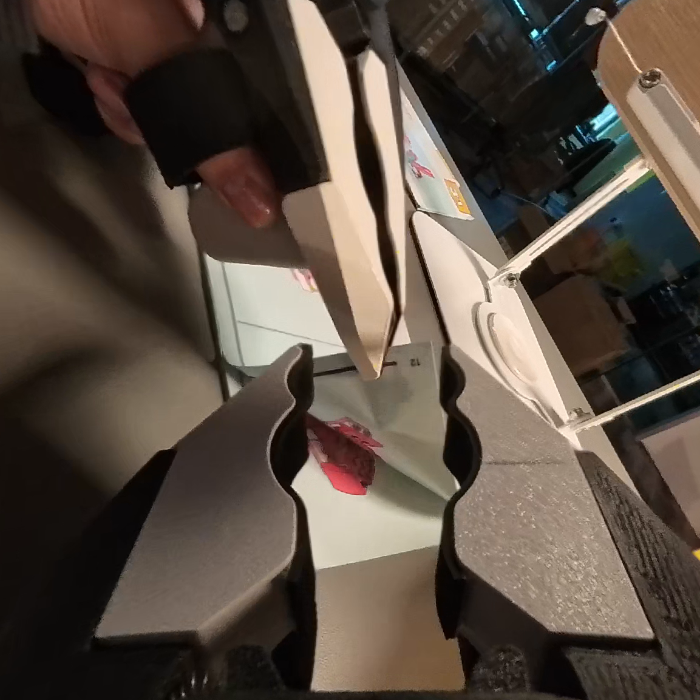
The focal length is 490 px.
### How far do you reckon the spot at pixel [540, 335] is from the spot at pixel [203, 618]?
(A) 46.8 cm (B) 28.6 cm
A

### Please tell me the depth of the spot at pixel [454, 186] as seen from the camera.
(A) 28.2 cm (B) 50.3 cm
B

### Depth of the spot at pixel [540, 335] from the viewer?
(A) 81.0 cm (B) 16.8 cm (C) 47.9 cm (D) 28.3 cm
C

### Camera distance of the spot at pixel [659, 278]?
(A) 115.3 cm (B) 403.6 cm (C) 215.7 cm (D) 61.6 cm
B

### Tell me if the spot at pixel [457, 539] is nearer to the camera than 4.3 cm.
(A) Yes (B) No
B

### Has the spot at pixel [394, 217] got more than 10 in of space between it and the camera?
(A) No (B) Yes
A

